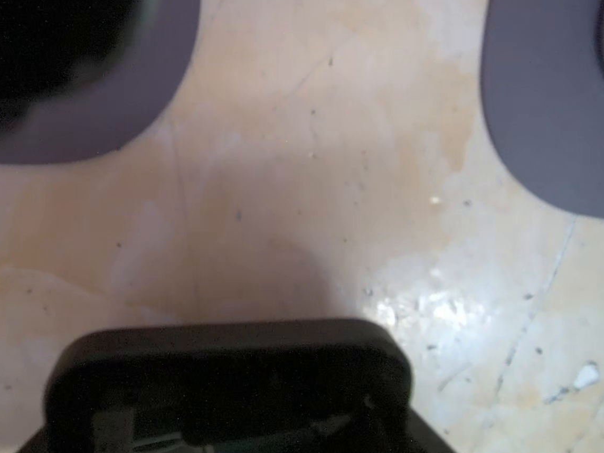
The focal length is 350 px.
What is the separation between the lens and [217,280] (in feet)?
0.288

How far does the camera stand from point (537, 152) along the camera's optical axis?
9.5 cm

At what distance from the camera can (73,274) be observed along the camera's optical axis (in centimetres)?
8.0

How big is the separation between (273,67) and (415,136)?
3.6 cm

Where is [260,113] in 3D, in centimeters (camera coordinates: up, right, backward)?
(2.4, -1.0, -8.0)

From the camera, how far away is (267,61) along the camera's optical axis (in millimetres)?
78

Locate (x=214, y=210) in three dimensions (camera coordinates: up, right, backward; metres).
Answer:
(0.004, -0.021, -0.084)

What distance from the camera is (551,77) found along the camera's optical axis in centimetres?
9.1

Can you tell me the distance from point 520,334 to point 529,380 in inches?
0.53

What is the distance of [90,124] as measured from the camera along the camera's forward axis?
72 mm

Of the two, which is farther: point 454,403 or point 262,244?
point 454,403

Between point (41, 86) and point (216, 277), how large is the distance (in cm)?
5.8

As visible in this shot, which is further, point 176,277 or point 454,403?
point 454,403

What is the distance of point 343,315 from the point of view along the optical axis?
97 millimetres

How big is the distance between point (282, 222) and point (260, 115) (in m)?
0.024

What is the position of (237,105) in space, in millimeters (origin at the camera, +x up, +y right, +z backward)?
(26, -15, -79)

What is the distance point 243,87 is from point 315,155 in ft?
0.073

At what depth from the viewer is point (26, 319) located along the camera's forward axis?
80 mm

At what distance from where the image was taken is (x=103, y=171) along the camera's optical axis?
2.98 inches

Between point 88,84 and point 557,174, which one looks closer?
point 88,84

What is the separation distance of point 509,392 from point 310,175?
0.259ft
